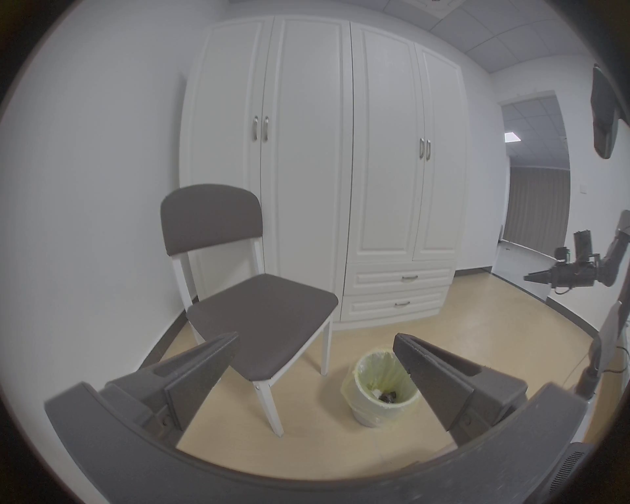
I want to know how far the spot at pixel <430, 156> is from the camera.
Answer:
27.9 inches
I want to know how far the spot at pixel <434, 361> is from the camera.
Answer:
2.1 inches
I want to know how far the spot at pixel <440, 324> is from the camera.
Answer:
37.9 inches
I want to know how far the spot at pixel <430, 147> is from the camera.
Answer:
27.3 inches
